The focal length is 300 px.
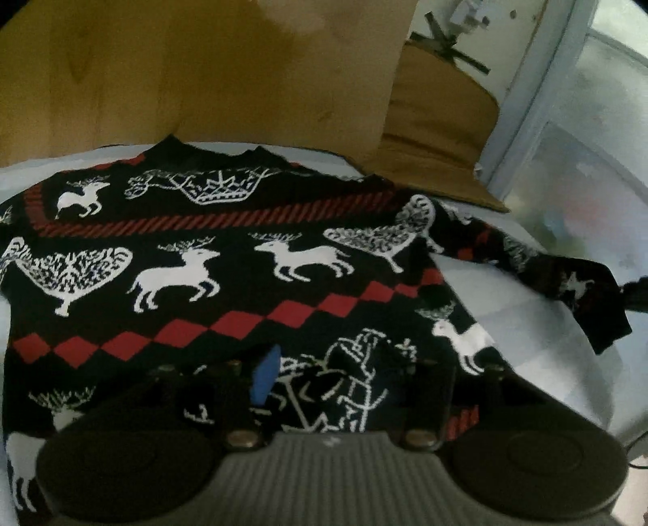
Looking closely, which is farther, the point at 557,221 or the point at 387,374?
the point at 557,221

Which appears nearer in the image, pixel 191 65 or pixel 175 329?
pixel 175 329

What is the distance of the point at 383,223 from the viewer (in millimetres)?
297

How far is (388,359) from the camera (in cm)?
17.4

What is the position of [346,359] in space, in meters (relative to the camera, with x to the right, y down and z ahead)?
(0.007, 0.045, 0.166)

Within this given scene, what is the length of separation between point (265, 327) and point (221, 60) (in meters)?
0.378

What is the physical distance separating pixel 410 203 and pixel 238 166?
0.193m

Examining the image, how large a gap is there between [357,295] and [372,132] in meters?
0.381

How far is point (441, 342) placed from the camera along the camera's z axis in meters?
0.186

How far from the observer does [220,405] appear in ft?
0.241

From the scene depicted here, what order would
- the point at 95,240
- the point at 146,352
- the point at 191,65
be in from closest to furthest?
1. the point at 146,352
2. the point at 95,240
3. the point at 191,65

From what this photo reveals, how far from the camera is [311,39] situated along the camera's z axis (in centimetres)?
34.1

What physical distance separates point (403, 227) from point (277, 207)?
0.417 ft

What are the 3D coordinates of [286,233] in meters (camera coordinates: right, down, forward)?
(-0.038, -0.039, 0.251)

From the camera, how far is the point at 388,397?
6.26 inches

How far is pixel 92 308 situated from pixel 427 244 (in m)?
0.303

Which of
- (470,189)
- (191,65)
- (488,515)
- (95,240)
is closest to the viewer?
(488,515)

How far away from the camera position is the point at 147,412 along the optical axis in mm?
61

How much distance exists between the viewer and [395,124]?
498mm

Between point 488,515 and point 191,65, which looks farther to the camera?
point 191,65

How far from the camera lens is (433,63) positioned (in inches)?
17.02

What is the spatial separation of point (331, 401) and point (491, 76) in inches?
28.58

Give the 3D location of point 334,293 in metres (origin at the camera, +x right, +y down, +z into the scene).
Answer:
(0.001, 0.009, 0.208)
